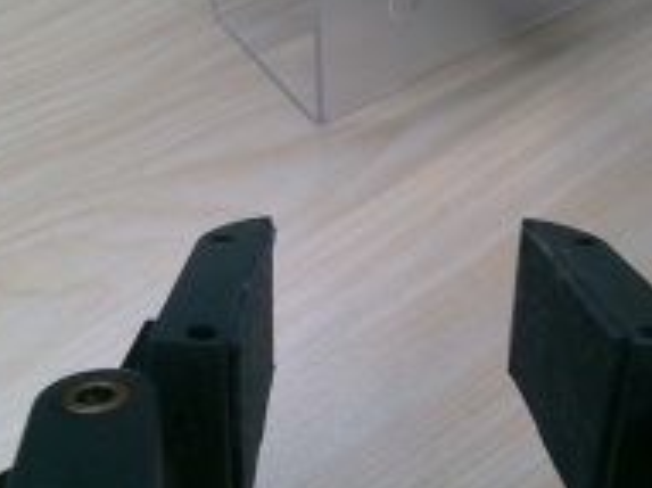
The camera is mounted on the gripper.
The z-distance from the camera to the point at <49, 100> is 22.6 cm.
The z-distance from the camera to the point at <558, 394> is 9.4 cm.
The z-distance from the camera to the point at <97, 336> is 17.5 cm.
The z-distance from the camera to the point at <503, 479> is 15.2 cm.
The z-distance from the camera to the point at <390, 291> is 18.2 cm.
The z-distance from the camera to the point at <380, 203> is 20.0 cm.
